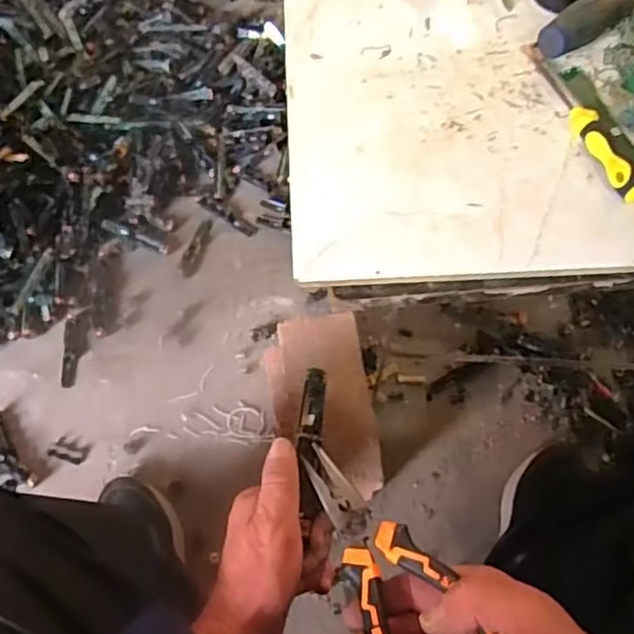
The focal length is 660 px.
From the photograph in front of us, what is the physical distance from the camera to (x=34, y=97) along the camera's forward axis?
981 millimetres

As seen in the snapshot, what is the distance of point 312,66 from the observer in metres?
0.522

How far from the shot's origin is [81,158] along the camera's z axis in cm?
95.0

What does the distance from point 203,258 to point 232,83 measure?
294 mm

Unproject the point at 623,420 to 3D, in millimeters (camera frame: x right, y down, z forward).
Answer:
(383, 132, 811)

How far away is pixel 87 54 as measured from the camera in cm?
103.7

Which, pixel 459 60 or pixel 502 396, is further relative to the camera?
pixel 502 396

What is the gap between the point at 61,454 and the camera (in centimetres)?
82.8

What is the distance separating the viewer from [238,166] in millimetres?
991

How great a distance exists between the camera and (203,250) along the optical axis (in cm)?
94.3

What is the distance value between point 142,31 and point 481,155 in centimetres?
77.3

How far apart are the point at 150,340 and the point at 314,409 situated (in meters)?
0.531

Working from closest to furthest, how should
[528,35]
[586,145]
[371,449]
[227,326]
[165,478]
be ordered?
1. [586,145]
2. [528,35]
3. [371,449]
4. [165,478]
5. [227,326]

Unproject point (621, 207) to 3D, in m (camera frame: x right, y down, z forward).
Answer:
(0.212, -0.074, 0.465)

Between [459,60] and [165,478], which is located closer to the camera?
[459,60]

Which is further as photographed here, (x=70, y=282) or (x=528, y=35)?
(x=70, y=282)

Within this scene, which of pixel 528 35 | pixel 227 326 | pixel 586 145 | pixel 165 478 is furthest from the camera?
pixel 227 326

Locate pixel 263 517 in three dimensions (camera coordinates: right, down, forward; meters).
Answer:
(-0.030, 0.114, 0.363)

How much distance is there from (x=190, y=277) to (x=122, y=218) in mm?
137

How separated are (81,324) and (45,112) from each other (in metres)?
0.320

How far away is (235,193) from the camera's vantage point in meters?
0.979

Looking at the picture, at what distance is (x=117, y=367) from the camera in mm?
886

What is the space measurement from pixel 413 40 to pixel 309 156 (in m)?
0.137
